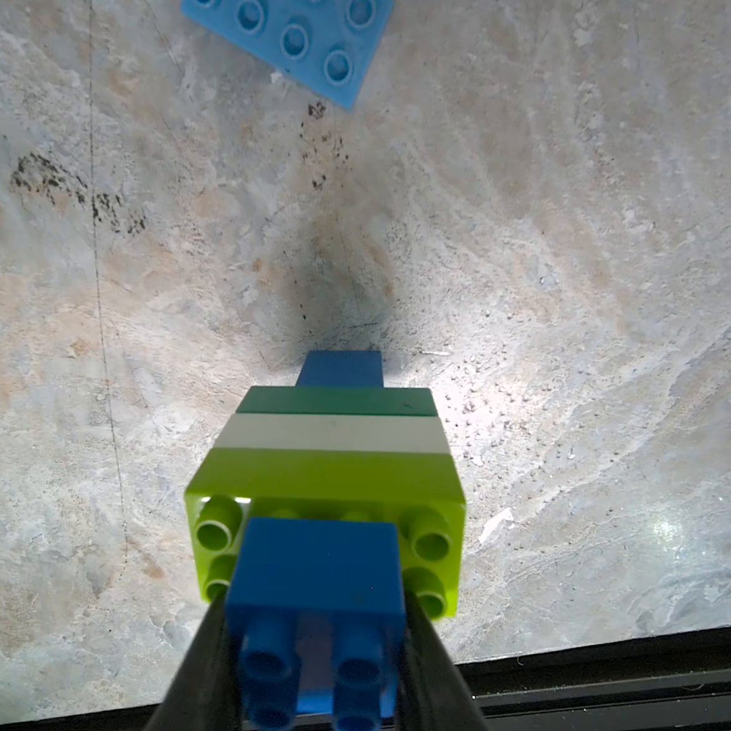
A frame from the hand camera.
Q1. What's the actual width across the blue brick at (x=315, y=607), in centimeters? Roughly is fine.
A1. 3

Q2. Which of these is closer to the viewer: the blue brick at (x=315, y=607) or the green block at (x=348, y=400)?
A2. blue brick

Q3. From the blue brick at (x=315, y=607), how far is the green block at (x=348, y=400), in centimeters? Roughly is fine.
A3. 7

